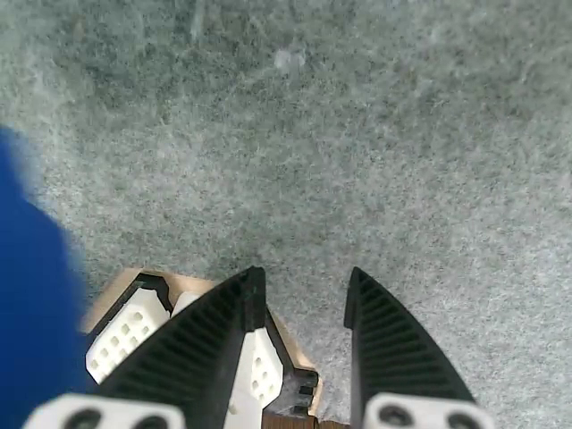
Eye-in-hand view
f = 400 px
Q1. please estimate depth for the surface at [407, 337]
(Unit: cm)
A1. Roughly 9.8cm.

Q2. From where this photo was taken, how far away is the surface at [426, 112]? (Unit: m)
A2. 0.182m, roughly.

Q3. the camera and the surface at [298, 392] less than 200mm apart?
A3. No.

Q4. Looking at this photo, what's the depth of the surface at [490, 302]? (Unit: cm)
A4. Approximately 22.6cm.

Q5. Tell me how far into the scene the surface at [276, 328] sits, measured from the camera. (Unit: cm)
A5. 23.2cm from the camera.

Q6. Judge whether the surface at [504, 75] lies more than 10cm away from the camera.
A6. Yes.

